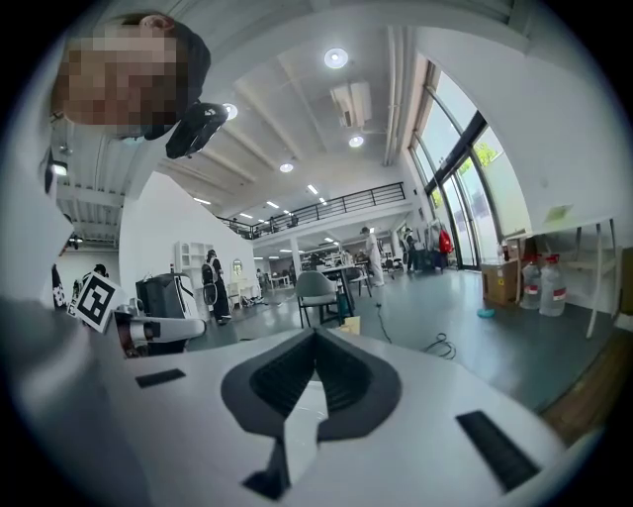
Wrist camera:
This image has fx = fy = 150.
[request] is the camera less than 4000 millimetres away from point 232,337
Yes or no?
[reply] Yes.
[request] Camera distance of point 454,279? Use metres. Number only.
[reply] 2.554
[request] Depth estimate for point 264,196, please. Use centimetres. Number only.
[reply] 755.7
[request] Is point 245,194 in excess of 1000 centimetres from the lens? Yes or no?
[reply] No.
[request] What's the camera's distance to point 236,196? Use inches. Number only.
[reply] 312.6
